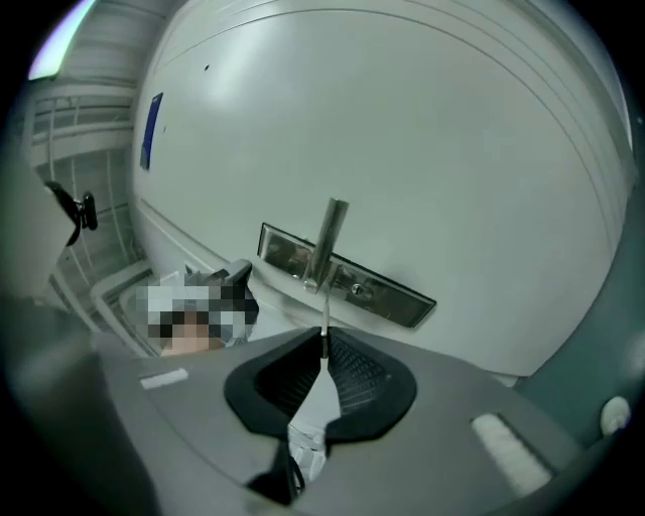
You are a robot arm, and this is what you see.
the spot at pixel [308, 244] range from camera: 10.6 in
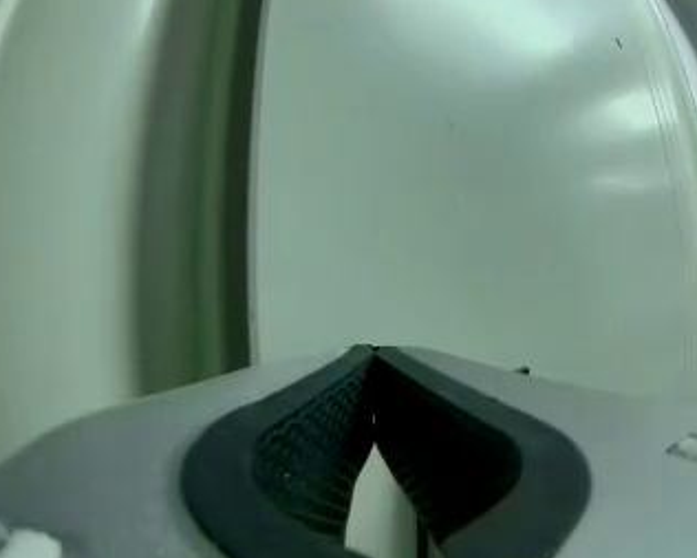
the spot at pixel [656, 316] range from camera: 11.6 in
